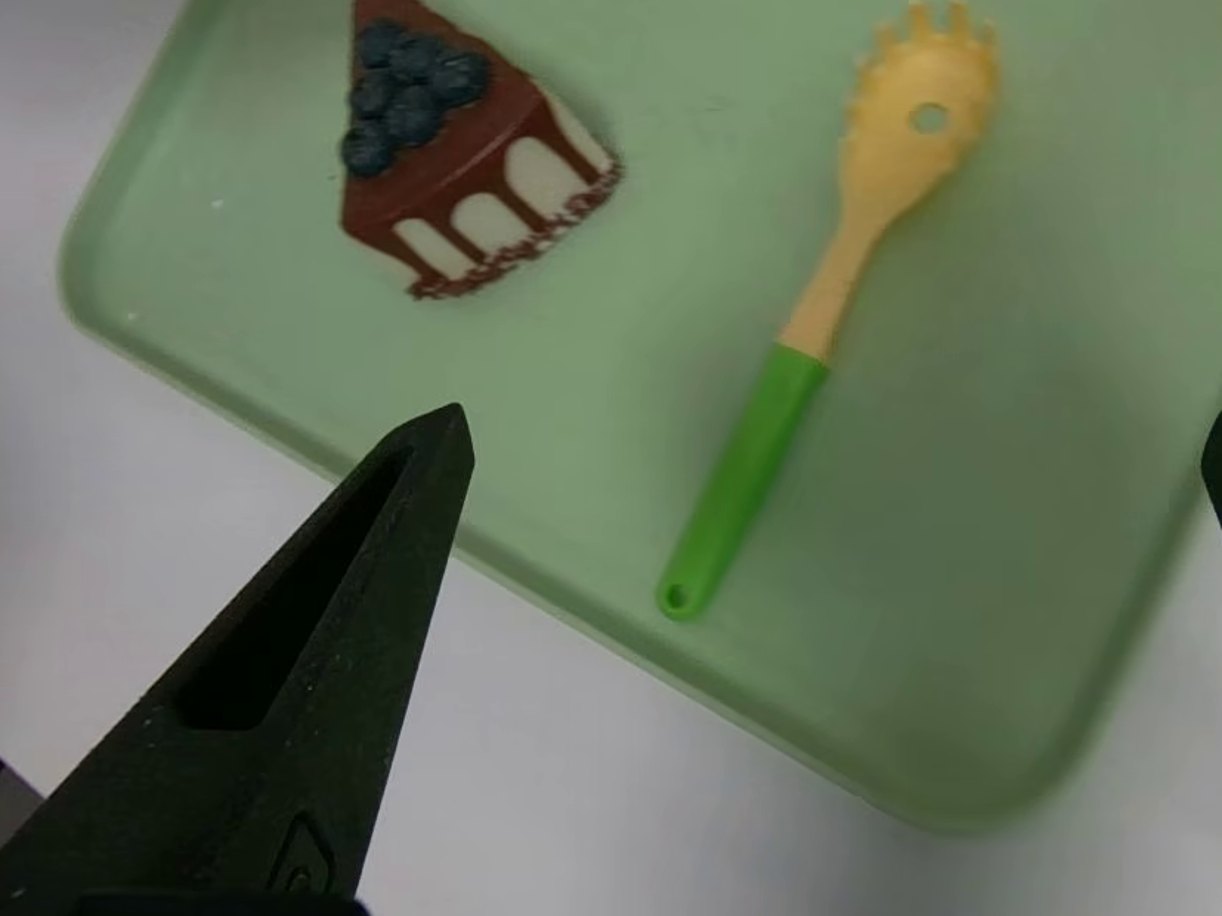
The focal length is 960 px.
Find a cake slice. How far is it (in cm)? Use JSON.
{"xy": [478, 169], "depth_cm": 25.7}
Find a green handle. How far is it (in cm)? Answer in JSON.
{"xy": [792, 376], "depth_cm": 25.0}
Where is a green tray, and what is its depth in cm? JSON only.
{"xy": [910, 641], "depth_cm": 24.1}
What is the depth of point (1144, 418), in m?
0.235
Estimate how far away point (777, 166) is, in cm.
27.6
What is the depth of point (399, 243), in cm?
26.9
